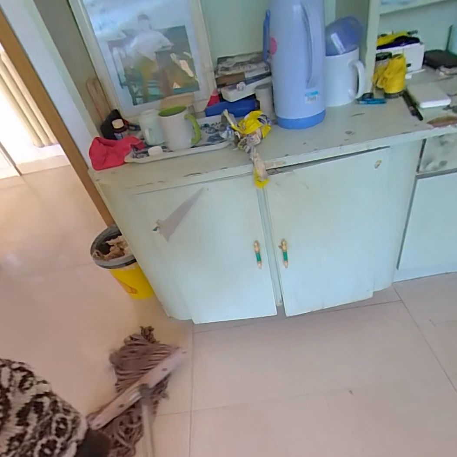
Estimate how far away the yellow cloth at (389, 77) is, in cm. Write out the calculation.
Endpoints: (393, 56), (393, 94)
Actual size ≈ 10.2 cm
Apparent size = 94 - 56 = 38 px
Focal length ≈ 310 px
Depth = focal length * actual size / apparent size = 310 * 10.2 / 38 = 83.2 cm
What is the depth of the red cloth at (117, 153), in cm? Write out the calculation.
Endpoints: (89, 149), (143, 146)
Actual size ≈ 15.7 cm
Apparent size = sqrt((143 - 89)^2 + (149 - 146)^2) = 54 px
Depth = focal length * actual size / apparent size = 310 * 15.7 / 54 = 90.1 cm
